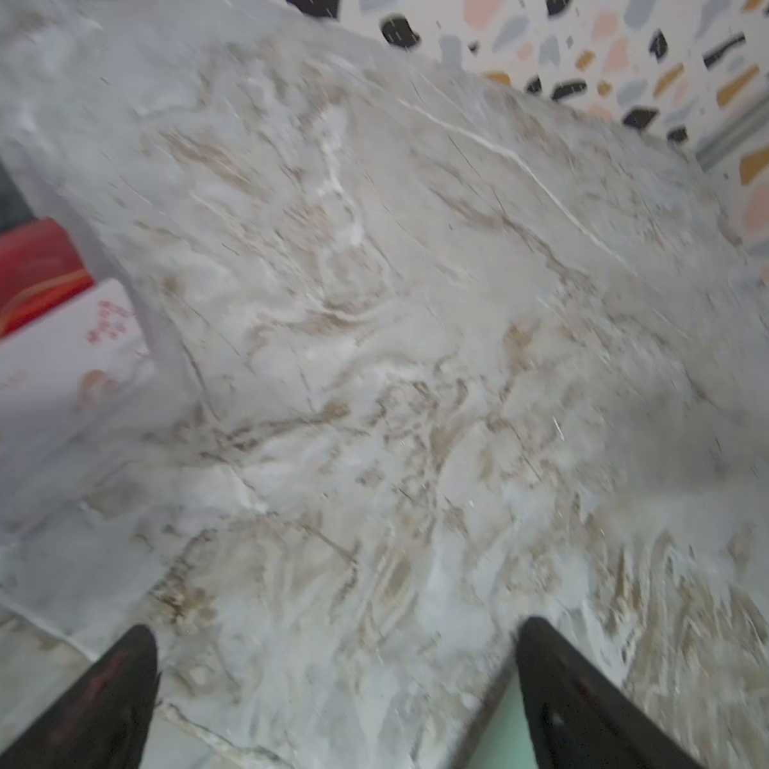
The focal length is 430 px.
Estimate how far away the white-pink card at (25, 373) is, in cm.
18.1
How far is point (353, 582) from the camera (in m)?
0.235
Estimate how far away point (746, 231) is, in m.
0.661
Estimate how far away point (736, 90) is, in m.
0.604
